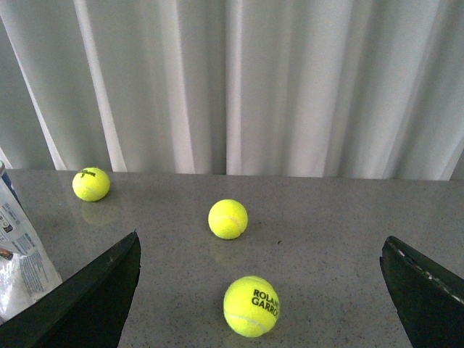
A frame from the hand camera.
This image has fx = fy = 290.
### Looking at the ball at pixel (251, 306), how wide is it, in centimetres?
About 6.7 cm.

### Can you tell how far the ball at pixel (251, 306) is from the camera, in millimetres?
About 330 mm.

